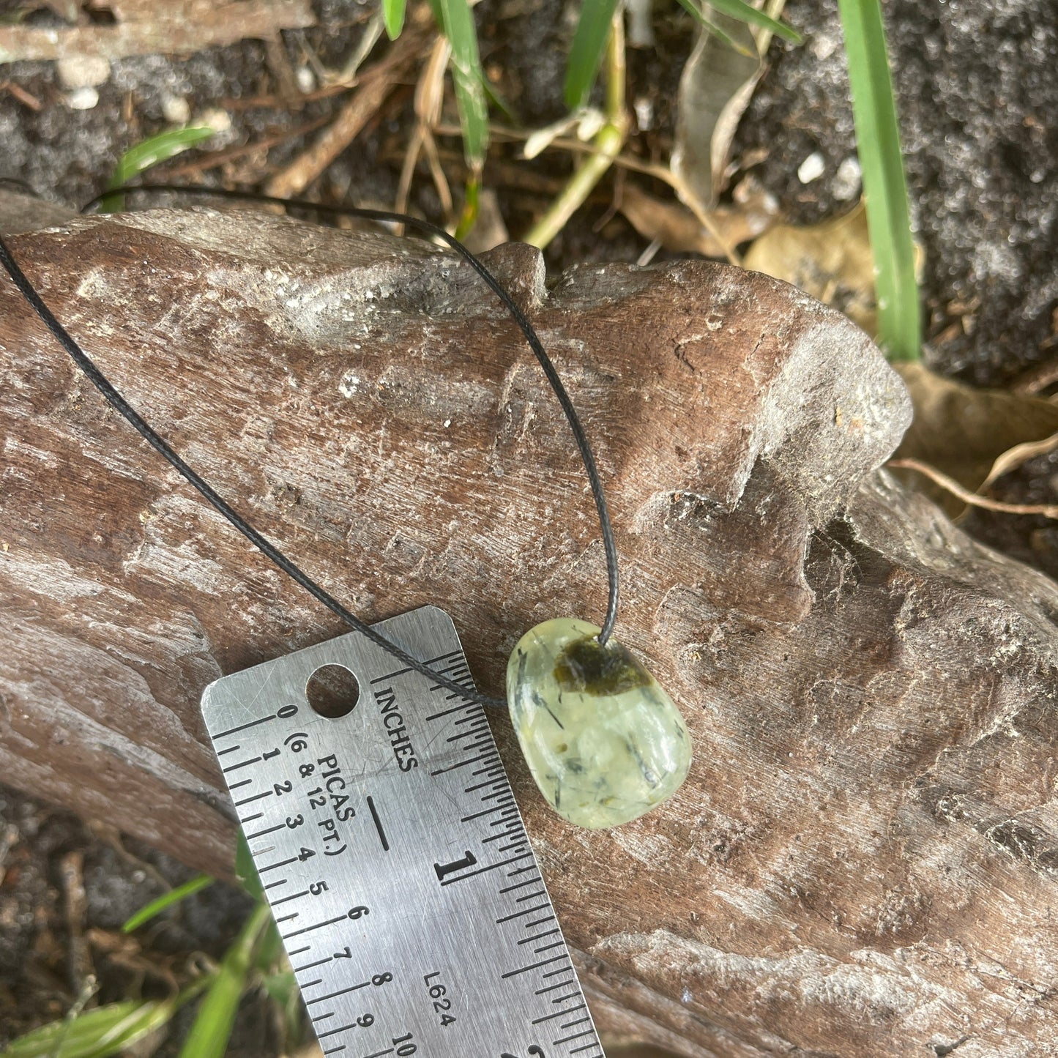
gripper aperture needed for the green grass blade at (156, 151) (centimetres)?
0.4 centimeters

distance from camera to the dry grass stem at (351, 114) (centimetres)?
21.5 centimeters

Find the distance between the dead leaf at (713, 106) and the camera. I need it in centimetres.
20.4 centimeters

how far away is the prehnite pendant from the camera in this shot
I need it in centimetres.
15.7 centimeters

